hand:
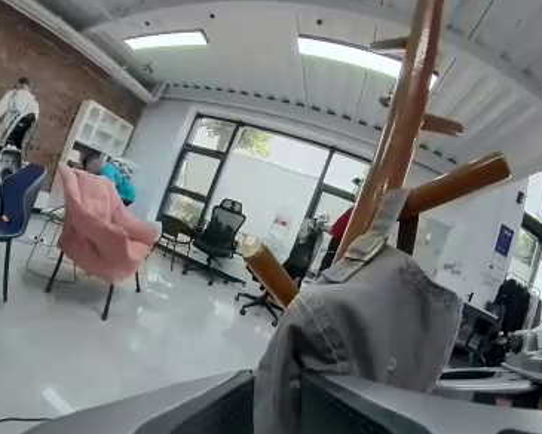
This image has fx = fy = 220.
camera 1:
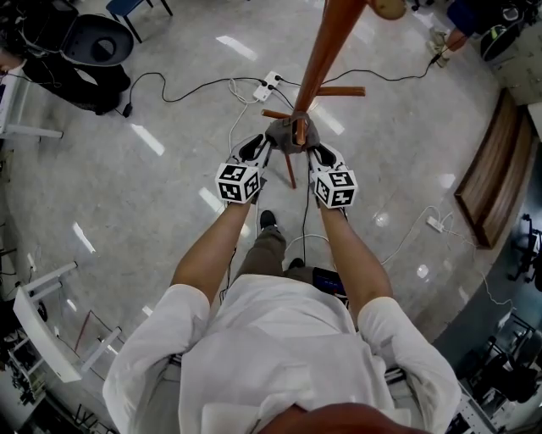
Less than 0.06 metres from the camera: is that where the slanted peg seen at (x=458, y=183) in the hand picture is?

no

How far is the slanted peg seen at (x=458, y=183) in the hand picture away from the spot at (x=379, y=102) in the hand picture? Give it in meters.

approximately 2.39 metres

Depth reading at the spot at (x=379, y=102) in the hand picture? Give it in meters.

approximately 2.01 metres

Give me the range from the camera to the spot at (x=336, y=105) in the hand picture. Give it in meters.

approximately 2.99 metres

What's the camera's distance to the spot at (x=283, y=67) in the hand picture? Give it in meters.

approximately 2.67 metres

